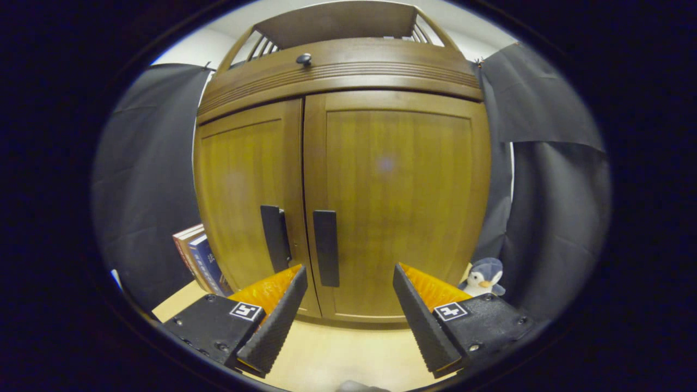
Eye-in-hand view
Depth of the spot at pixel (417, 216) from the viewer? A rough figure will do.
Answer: The spot at pixel (417, 216) sits about 9in away.
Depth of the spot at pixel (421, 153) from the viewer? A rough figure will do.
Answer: The spot at pixel (421, 153) sits about 8in away.
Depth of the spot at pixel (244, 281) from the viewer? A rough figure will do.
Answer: The spot at pixel (244, 281) sits about 13in away.
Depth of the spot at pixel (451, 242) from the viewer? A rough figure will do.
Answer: The spot at pixel (451, 242) sits about 9in away.
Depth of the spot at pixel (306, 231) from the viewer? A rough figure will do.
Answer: The spot at pixel (306, 231) sits about 11in away.
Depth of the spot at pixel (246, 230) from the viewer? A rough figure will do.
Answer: The spot at pixel (246, 230) sits about 11in away.
